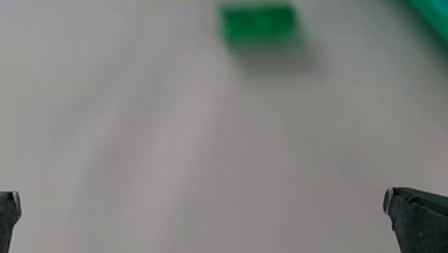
teleop here, will the green block at <252, 23> fit between the pads at 1.1 inches open?
(A) No
(B) Yes
B

How far away from the viewer does the green block at <252, 23> sit?
(A) 9 inches
(B) 5 inches
A

